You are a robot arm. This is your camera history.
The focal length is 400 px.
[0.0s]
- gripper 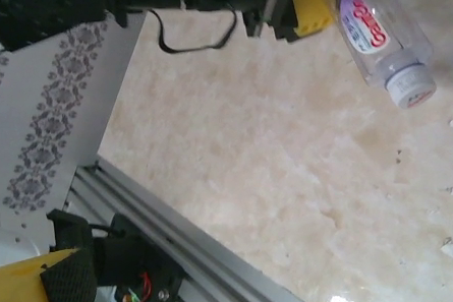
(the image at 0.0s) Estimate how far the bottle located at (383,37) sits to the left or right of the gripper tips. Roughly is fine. right: 0.07 m
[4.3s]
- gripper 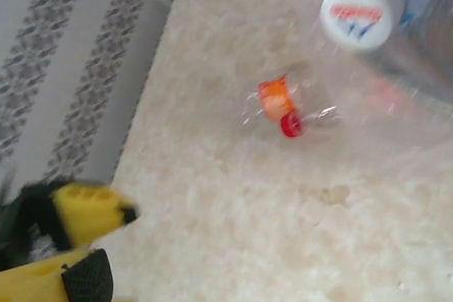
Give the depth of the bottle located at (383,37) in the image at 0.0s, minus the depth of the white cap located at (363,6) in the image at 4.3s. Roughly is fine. 0.13 m
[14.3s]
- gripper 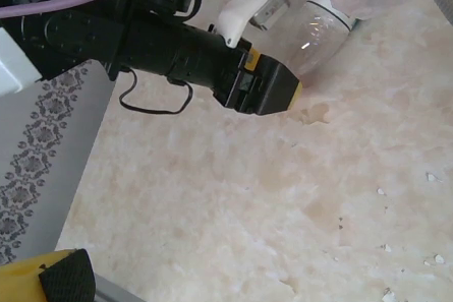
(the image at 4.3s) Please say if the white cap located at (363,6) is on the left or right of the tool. right
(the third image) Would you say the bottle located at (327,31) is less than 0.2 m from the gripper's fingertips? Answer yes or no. no
